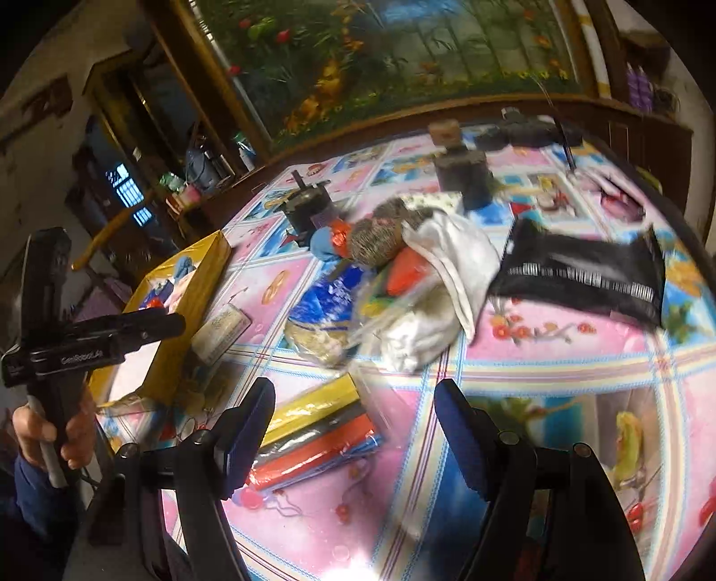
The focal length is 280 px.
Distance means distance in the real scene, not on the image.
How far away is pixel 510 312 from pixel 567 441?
0.094 metres

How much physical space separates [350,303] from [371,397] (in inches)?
2.71

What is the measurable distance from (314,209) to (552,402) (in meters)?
0.291

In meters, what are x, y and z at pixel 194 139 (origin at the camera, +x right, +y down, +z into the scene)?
(-1.243, -1.332, 1.581)

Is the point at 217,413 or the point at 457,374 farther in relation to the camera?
the point at 217,413

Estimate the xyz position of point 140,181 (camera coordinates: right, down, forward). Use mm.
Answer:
(-1840, -1105, 1655)

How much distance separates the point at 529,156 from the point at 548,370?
0.354 meters

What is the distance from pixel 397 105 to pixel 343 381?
1.377m

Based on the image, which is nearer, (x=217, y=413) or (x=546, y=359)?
(x=546, y=359)

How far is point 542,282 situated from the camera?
14.4 centimetres

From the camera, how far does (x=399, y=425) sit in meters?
0.145

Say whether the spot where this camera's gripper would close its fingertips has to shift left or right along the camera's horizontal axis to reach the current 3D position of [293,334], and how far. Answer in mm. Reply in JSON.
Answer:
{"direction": "left", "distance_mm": 43}

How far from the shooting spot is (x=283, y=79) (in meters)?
1.058

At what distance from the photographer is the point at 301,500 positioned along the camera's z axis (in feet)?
0.430

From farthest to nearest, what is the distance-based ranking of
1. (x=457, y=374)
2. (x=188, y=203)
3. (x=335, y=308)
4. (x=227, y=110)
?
(x=188, y=203) > (x=227, y=110) > (x=335, y=308) > (x=457, y=374)

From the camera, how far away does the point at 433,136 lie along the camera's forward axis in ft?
0.761

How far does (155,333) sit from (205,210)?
1865mm

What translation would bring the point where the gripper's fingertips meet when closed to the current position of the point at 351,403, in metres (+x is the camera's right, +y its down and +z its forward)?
(-0.002, 0.017, 0.020)

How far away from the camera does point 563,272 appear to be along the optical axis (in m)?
0.133

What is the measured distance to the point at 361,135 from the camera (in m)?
1.156

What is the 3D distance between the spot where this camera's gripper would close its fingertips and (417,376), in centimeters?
5.1

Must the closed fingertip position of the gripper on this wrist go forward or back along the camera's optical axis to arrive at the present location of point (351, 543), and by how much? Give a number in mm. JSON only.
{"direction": "back", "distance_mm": 25}

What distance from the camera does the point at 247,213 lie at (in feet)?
1.843

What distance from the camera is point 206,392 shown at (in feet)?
0.748

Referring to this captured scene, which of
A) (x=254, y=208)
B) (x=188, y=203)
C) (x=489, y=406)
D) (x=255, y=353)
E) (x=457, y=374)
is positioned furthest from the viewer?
(x=188, y=203)

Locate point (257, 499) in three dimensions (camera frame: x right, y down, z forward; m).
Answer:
(-0.062, 0.124, 0.139)
